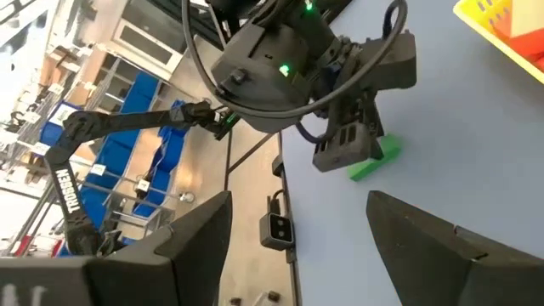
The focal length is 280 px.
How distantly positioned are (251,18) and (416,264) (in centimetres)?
21.5

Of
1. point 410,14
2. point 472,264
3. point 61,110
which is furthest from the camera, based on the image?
point 61,110

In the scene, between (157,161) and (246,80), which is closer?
(246,80)

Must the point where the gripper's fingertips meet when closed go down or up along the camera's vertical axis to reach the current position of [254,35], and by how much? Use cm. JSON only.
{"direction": "up", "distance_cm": 11.0}

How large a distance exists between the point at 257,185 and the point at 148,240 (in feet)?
6.844

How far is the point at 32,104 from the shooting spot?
2.669 metres

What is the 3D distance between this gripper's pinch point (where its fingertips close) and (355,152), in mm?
143

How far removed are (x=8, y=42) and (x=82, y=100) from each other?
0.941 meters

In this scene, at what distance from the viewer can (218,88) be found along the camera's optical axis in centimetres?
21.4

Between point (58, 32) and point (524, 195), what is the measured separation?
4.435 metres

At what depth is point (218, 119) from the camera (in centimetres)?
82.1

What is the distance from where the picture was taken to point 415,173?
0.310 metres

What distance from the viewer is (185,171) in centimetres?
345.4

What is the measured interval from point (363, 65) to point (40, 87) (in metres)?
3.641

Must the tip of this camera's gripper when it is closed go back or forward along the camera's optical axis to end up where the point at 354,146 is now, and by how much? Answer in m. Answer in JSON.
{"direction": "forward", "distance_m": 0.130}

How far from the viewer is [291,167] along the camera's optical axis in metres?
0.500

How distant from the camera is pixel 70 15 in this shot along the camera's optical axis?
341.8cm

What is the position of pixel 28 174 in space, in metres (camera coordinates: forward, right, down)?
(2.526, -2.271, 0.182)

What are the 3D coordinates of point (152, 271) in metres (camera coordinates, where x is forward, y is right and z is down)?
(0.050, -0.022, 0.021)

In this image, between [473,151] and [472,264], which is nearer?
[472,264]

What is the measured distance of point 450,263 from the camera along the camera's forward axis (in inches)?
2.47

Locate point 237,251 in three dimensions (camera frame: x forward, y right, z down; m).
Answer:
(1.987, -0.256, 0.696)

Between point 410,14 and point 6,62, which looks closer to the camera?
point 410,14

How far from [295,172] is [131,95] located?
3475 millimetres

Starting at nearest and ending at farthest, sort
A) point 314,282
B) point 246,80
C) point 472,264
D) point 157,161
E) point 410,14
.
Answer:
point 472,264 < point 246,80 < point 314,282 < point 410,14 < point 157,161

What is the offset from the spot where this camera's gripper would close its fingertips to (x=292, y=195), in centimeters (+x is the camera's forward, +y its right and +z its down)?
(35.8, 2.3, 5.1)

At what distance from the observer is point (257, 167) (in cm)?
225.5
